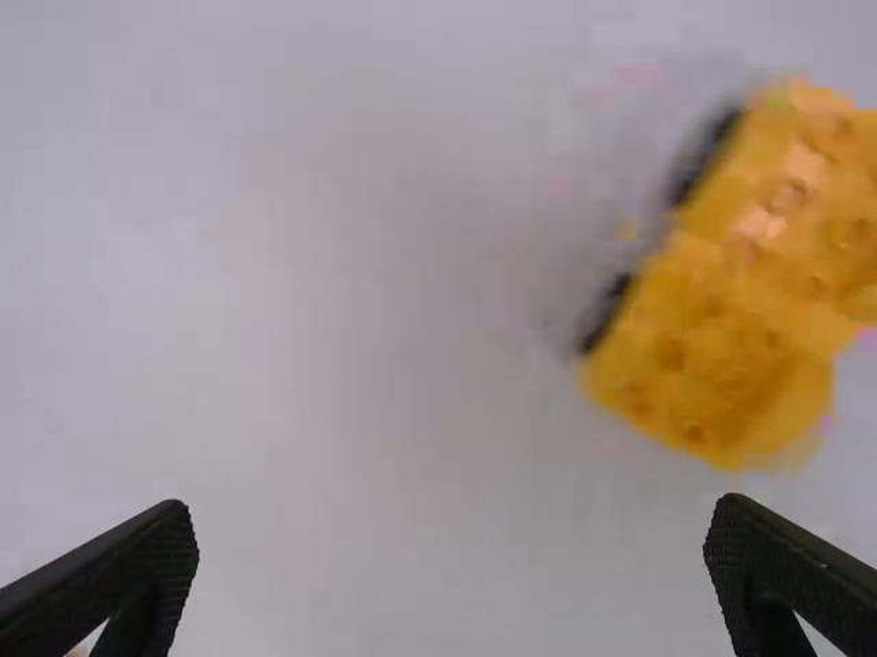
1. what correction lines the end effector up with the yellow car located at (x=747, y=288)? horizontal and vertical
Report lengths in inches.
Approximately 2.9 inches to the right and 0.9 inches up.
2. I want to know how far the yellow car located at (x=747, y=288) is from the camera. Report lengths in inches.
The camera is 5.3 inches from the yellow car located at (x=747, y=288).
